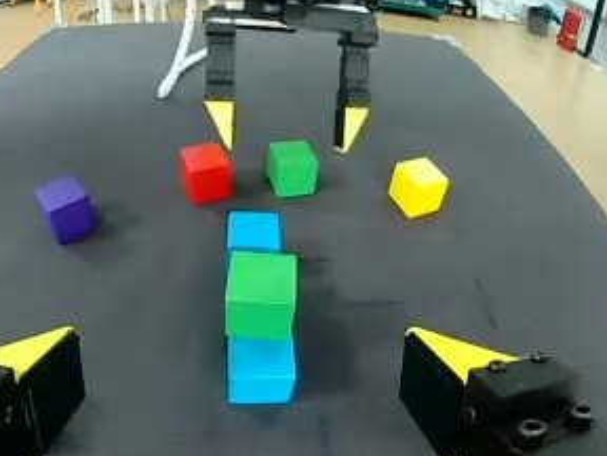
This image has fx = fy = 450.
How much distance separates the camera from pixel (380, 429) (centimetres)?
roughly 20.5 centimetres
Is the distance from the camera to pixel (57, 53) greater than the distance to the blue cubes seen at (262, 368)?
yes
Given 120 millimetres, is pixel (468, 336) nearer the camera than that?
no
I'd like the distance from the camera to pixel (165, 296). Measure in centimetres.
roughly 25.2 centimetres
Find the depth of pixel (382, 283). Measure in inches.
roughly 11.0 inches
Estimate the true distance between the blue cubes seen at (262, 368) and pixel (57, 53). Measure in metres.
roughly 0.541 metres
